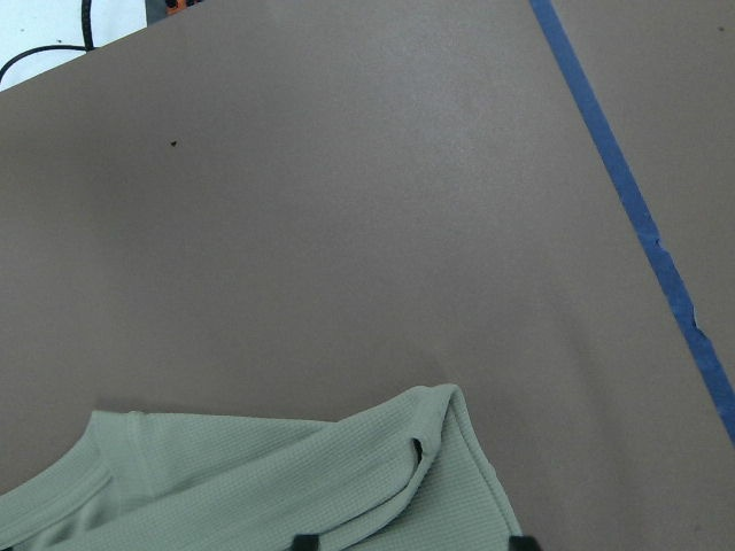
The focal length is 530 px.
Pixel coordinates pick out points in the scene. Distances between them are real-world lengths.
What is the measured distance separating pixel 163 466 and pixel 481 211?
0.21m

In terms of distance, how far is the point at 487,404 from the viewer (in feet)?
0.84

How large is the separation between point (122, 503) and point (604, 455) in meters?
0.24

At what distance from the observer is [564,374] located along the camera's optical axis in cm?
25.2

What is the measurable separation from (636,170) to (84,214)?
0.30m

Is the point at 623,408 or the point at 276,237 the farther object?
the point at 276,237

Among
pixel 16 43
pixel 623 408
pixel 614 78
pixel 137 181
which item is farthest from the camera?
pixel 16 43

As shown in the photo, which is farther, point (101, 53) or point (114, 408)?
point (101, 53)

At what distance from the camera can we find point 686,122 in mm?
264

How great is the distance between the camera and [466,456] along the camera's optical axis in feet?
0.83

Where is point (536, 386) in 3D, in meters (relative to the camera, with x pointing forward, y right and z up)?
(0.253, 0.080, -0.054)

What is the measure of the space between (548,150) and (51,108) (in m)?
0.29

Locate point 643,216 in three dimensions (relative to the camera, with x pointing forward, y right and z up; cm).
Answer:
(25.9, 13.4, 2.8)

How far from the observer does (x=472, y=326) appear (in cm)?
26.2

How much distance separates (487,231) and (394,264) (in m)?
0.05

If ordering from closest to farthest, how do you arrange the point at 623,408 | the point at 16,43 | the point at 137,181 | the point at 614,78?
the point at 623,408, the point at 614,78, the point at 137,181, the point at 16,43

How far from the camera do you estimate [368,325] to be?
27.0cm

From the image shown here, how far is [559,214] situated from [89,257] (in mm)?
256

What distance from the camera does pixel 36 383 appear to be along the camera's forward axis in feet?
0.95

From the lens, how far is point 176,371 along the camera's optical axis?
0.28m

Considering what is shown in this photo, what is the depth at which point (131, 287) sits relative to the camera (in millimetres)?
292

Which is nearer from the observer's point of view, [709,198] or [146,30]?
[709,198]

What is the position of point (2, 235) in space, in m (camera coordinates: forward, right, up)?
(0.308, -0.213, 0.022)
